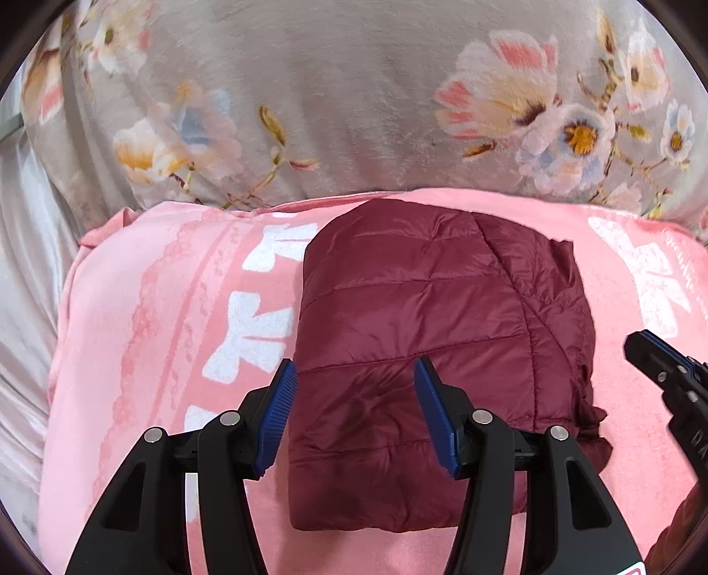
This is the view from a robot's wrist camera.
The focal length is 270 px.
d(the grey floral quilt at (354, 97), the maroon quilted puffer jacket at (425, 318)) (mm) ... 277
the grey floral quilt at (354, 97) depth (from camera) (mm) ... 272
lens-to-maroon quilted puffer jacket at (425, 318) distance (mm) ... 191
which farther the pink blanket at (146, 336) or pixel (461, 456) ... pink blanket at (146, 336)
